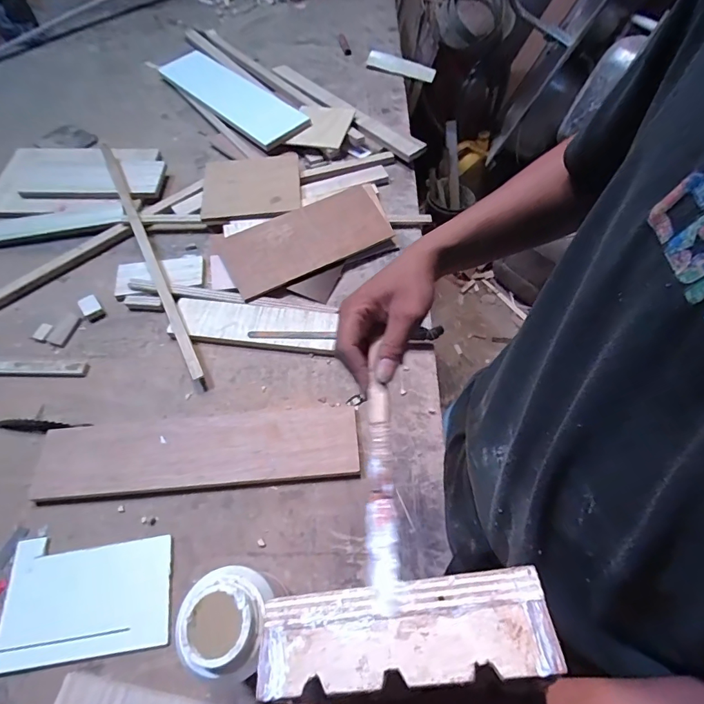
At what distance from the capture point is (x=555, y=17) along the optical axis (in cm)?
168.7

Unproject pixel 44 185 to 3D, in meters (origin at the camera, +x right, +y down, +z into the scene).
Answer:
(-0.681, -0.369, 0.910)

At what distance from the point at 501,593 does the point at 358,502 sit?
35.9cm

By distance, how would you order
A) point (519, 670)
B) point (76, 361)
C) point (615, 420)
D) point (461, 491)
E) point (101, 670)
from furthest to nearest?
point (76, 361), point (101, 670), point (461, 491), point (615, 420), point (519, 670)

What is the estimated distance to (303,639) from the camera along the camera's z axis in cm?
23.4

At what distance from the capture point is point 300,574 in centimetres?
52.9

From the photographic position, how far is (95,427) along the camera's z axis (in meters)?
0.626

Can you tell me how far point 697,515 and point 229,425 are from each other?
550mm

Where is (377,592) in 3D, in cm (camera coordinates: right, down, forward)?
(1.5, 14.1, 24.1)

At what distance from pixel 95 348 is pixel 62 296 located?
14.8 cm

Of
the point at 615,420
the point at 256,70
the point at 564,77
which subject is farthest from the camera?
the point at 564,77

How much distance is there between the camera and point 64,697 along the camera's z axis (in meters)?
0.456

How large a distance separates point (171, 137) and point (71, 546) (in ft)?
3.224

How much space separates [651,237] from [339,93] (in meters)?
1.143

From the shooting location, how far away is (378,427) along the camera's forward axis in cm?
30.8

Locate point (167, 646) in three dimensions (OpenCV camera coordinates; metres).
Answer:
(-0.221, 0.352, 0.492)

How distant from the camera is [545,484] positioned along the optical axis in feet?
0.910

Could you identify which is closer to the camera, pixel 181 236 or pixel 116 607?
pixel 116 607

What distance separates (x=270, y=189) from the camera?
2.808 feet

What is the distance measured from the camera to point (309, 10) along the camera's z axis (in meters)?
1.457

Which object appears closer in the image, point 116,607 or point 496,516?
point 496,516

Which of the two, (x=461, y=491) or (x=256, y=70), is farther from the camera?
(x=256, y=70)

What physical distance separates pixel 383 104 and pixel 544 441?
1087 millimetres
